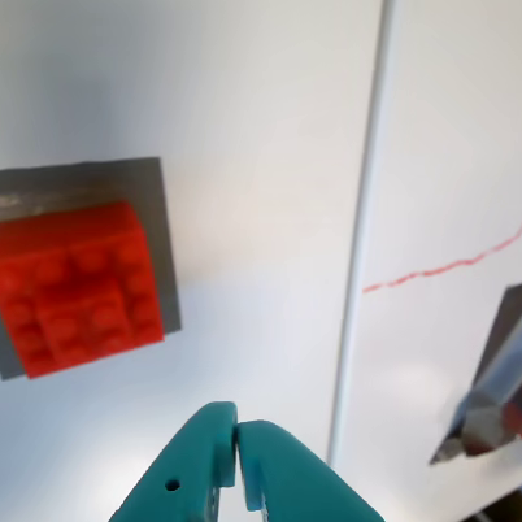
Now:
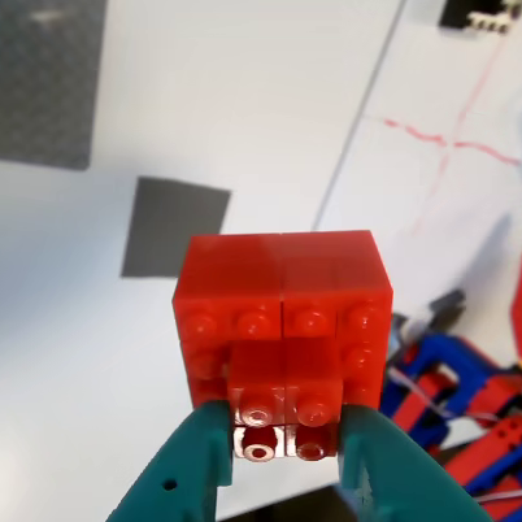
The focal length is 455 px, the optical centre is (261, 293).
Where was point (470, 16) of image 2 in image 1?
out of view
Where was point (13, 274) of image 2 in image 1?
out of view
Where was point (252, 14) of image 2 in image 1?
out of view
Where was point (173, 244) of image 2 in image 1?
hidden
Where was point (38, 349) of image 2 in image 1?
out of view
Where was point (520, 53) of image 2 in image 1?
out of view
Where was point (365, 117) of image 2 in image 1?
out of view
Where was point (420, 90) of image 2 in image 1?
out of view
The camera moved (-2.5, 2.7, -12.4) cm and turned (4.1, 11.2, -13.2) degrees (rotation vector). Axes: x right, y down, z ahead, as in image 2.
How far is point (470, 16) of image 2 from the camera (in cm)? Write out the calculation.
In image 1: out of view, so can't triangulate
Estimated depth ≈ 20.6 cm
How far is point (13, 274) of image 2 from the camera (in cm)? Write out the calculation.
In image 1: out of view, so can't triangulate
Estimated depth ≈ 20.4 cm
